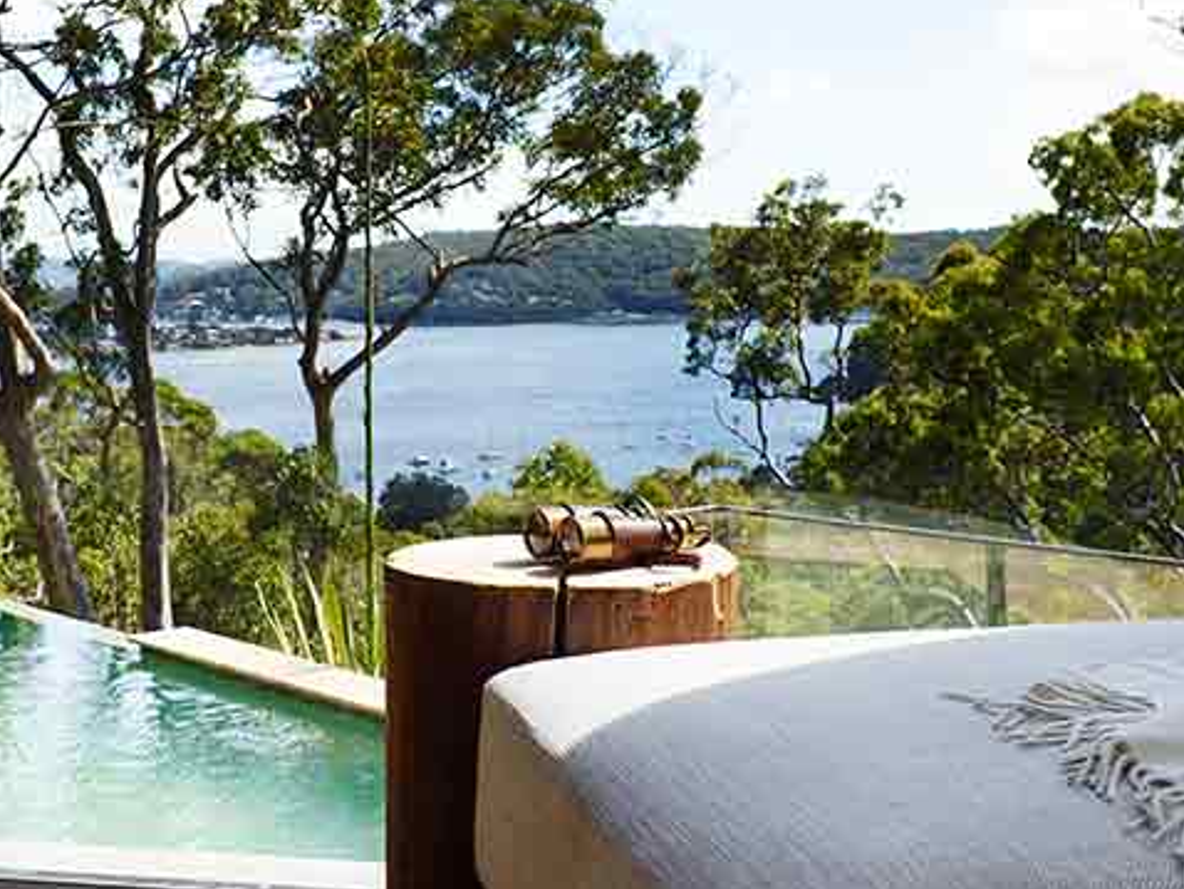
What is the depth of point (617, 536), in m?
1.59
